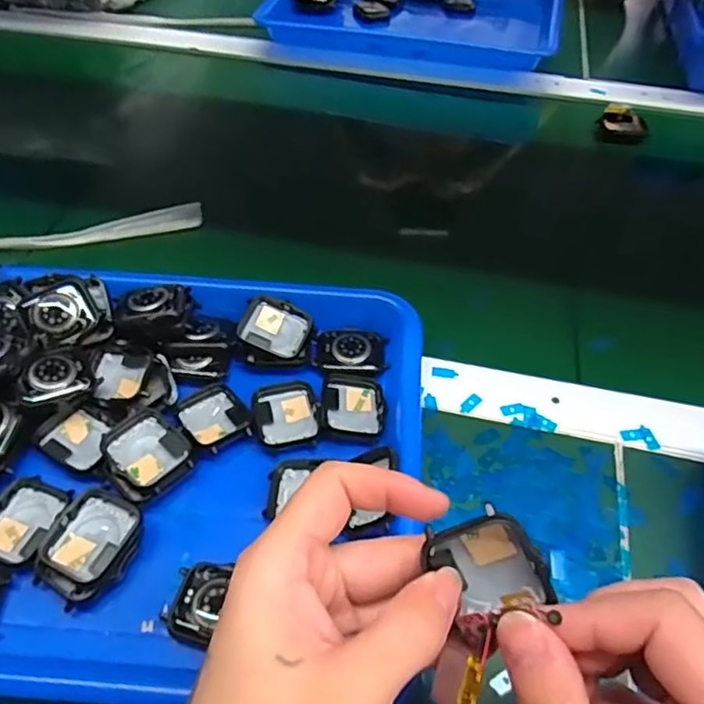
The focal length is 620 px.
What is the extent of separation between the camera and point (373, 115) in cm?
75.8

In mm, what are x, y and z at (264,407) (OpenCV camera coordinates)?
(-52, 34, 374)

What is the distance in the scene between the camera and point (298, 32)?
2.187 feet

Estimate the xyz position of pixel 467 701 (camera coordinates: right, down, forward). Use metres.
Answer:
(0.038, 0.114, 0.202)

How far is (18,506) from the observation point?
331 millimetres

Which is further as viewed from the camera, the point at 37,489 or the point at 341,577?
the point at 37,489

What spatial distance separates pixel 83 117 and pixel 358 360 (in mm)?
652

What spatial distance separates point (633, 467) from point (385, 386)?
0.15 metres

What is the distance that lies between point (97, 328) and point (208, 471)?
0.384ft

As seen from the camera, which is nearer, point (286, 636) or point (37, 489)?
point (286, 636)

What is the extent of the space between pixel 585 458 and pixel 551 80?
1.543 ft

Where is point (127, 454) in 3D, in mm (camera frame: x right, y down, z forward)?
(-124, 57, 344)

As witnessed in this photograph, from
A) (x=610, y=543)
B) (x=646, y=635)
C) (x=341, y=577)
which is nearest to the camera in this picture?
(x=646, y=635)

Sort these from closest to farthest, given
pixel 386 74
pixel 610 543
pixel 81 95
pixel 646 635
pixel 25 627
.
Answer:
pixel 646 635 → pixel 25 627 → pixel 610 543 → pixel 386 74 → pixel 81 95

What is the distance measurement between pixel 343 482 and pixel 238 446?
5.71 inches

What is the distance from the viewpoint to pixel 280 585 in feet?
0.65

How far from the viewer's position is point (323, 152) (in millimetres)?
870

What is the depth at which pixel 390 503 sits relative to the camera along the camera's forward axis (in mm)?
224

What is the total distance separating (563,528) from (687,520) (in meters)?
0.07

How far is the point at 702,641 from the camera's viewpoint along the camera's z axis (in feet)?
0.59

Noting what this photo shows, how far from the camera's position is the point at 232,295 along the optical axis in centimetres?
41.3

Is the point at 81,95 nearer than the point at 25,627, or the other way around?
the point at 25,627

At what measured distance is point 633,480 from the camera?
14.11 inches
